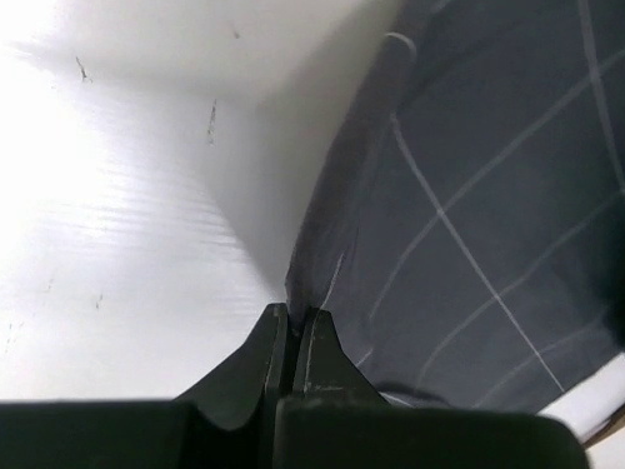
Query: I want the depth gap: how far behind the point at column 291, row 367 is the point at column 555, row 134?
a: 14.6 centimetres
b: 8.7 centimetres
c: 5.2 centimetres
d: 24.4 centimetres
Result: a
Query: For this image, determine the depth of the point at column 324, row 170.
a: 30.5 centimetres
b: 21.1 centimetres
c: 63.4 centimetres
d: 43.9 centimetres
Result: b
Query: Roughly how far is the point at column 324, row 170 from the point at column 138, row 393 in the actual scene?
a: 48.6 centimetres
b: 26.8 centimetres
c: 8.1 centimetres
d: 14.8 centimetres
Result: d
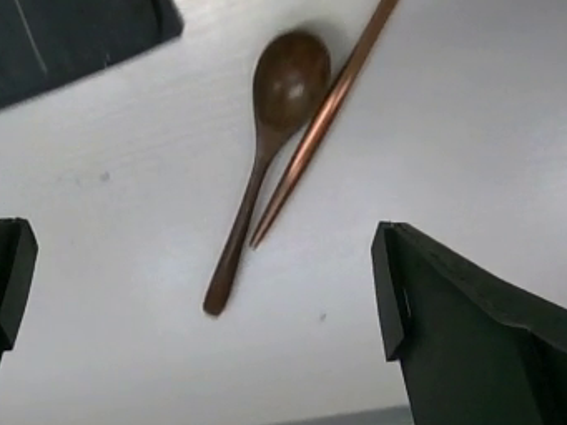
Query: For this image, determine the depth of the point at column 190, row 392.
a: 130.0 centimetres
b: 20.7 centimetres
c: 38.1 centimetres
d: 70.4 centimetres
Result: c
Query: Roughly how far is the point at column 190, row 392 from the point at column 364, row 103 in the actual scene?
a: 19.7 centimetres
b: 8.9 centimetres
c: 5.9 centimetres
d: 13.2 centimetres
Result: a
